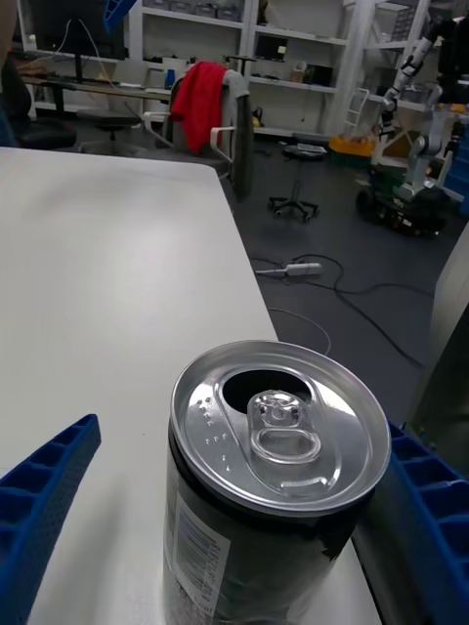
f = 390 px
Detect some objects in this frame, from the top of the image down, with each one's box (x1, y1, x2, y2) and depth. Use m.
1. black computer monitor: [30, 0, 125, 81]; 2.565 m
2. white storage shelf: [142, 6, 243, 29]; 4.668 m
3. white storage shelf: [256, 25, 347, 46]; 4.906 m
4. black computer monitor: [255, 34, 287, 62]; 5.034 m
5. white storage shelf: [365, 40, 407, 50]; 4.673 m
6. office chair: [1, 56, 76, 150]; 2.162 m
7. red jacket: [171, 62, 227, 152]; 2.379 m
8. office chair: [144, 70, 254, 201]; 2.485 m
9. wooden desk: [21, 72, 171, 113]; 2.558 m
10. white storage shelf: [250, 76, 336, 94]; 5.186 m
11. white storage shelf: [367, 95, 425, 111]; 3.764 m
12. office chair: [77, 108, 147, 157]; 3.583 m
13. black rolling stool: [268, 145, 326, 223]; 3.071 m
14. open beverage can: [164, 341, 391, 625]; 0.084 m

